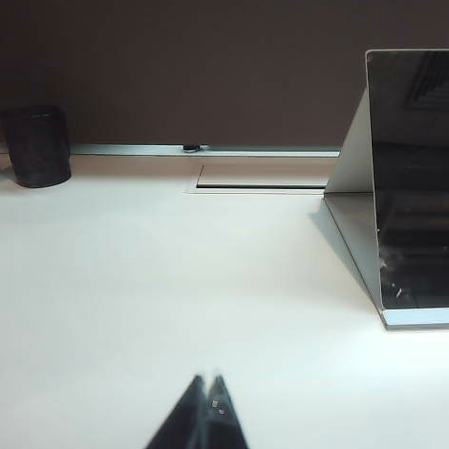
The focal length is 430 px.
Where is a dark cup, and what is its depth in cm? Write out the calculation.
Pixel: (36, 144)
Opposite edges: (30, 106), (42, 187)
Size in the image = √((42 - 30)² + (187 - 106)²) = 82 px
Physical size ≈ 10.9 cm
Distance from the camera = focal length × physical size / size in the image = 430 × 10.9 / 82 = 57.2 cm
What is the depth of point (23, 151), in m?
0.574
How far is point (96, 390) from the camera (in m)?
0.293
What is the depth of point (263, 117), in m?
0.678
